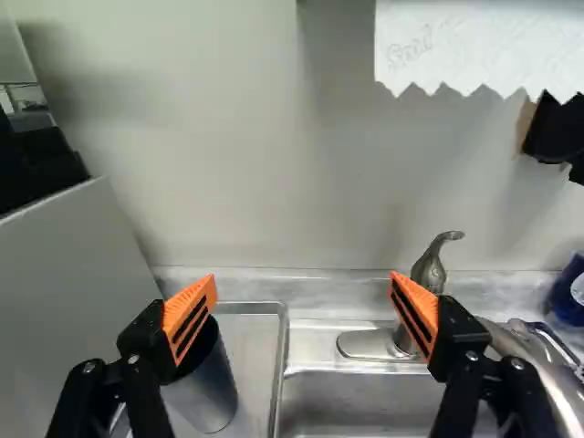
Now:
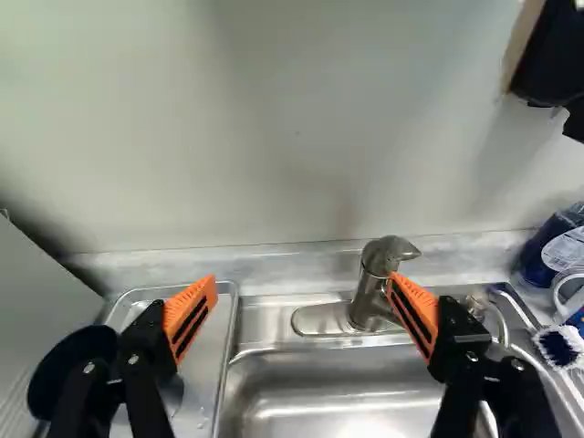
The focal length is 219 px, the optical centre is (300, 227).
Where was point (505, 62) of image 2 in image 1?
[517, 133]
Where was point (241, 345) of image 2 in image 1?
[290, 363]
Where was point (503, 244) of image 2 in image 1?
[534, 282]
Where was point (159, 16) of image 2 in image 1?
[283, 98]
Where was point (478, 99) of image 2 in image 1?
[499, 158]
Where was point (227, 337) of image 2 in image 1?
[277, 355]
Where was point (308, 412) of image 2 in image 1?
out of view
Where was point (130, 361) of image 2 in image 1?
on the gripper
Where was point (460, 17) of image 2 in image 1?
[482, 105]
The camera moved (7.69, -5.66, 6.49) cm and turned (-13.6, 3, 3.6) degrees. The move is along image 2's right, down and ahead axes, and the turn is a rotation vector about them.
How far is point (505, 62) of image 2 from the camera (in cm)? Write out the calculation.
In image 1: (517, 133)
Lens distortion: too large to triangulate
Depth by eye ≈ 22.9 cm
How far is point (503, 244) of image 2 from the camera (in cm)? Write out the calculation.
In image 1: (534, 282)
Lens distortion: too large to triangulate
Depth by eye ≈ 40.8 cm
